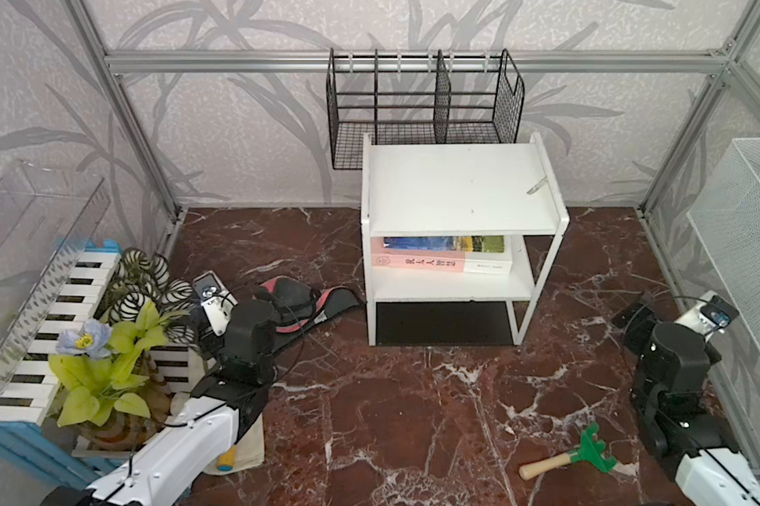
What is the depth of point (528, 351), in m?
0.990
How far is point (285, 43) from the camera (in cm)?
96.1
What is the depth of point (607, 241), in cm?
117.1
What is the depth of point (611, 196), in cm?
126.8
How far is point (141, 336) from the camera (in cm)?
72.5
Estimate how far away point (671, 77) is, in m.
1.014
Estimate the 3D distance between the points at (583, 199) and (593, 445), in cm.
63.5
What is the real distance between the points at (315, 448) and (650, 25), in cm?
98.2
